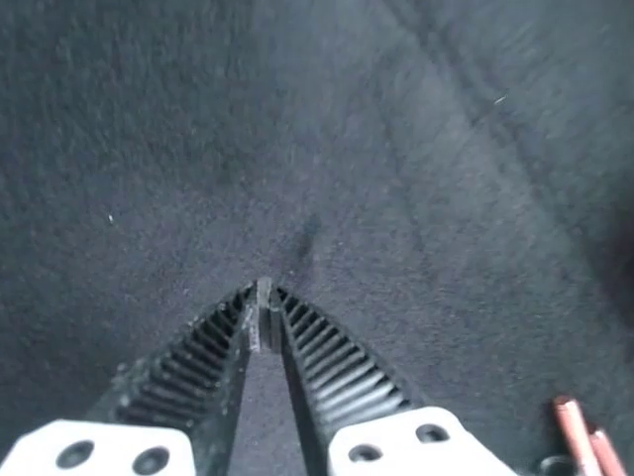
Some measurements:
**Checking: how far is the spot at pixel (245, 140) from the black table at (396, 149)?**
50 mm

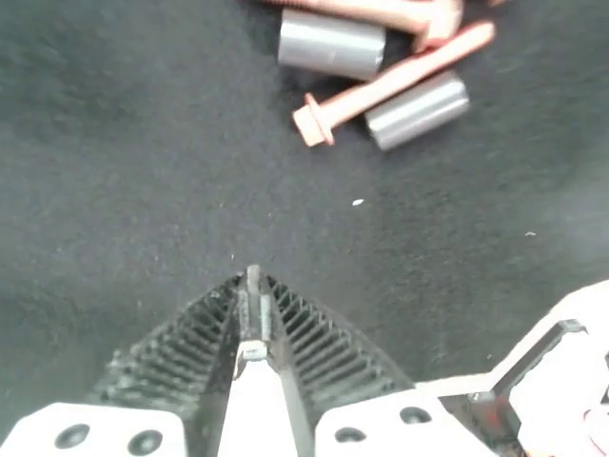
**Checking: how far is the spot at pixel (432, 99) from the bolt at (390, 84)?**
16 mm

